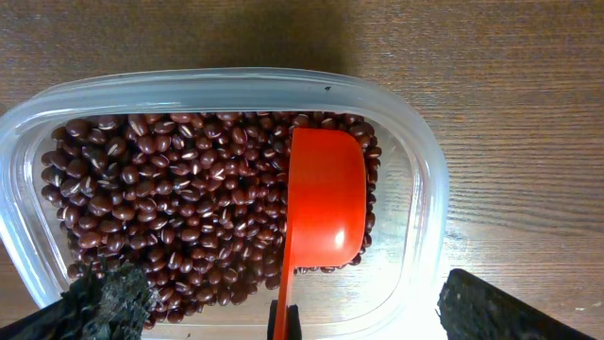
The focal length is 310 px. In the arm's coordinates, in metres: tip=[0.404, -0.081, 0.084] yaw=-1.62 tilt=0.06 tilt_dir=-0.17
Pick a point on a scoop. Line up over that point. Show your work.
Scoop: pixel (326, 192)
Going straight down, the gripper lands at: (298, 244)
Offset right in the picture ≈ 0.009 m
Offset up in the picture ≈ 0.019 m
Picture right, in the arm's axes = (cos(yaw), sin(yaw)) = (cos(-1.62), sin(-1.62)) = (-0.049, -0.999)
Picture up, in the arm's axes = (-sin(yaw), cos(yaw)) = (0.999, -0.049)
Move = offset right × picture right + offset up × picture up = 0.009 × (-0.049, -0.999) + 0.019 × (0.999, -0.049) = (0.019, -0.010) m
New position = tip + move = (0.404, -0.081) + (0.019, -0.010) = (0.423, -0.091) m
Distance to move = √(0.019² + (-0.010)²) = 0.021 m
Lined up before moving (within 0.02 m)? 0.021 ≥ 0.02, so no
